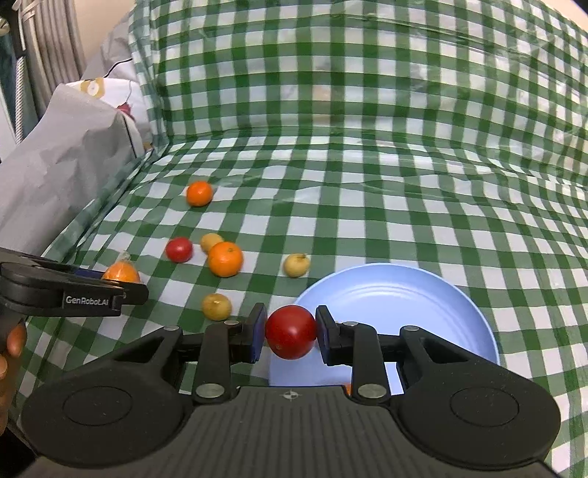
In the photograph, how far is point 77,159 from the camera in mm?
332

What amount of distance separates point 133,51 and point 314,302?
61.2 centimetres

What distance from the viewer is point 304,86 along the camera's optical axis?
0.460 m

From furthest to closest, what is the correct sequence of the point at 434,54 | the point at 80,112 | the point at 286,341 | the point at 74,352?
the point at 434,54
the point at 80,112
the point at 74,352
the point at 286,341

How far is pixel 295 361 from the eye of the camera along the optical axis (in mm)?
218

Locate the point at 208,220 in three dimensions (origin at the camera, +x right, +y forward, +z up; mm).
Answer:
(-116, 364, 35)

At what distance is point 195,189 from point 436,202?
350 mm

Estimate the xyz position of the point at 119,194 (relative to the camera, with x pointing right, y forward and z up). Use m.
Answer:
(-0.310, 0.418, 0.093)

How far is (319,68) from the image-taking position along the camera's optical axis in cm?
43.4

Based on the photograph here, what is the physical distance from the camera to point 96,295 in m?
0.132

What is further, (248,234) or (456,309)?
(248,234)

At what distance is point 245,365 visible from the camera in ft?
0.733

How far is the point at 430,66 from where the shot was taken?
1.273 feet

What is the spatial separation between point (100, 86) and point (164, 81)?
0.167m

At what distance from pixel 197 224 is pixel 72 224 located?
0.212 meters

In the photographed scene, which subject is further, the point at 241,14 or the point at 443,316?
the point at 241,14

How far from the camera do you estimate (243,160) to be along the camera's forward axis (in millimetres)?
467

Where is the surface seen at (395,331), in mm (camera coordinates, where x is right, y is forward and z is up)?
(96, 235, -80)

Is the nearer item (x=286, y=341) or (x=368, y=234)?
(x=286, y=341)

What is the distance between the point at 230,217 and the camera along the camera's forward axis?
14.43 inches

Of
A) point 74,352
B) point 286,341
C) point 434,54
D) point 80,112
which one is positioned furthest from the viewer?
point 434,54

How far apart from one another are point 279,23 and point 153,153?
36.6 centimetres

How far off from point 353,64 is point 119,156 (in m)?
0.476
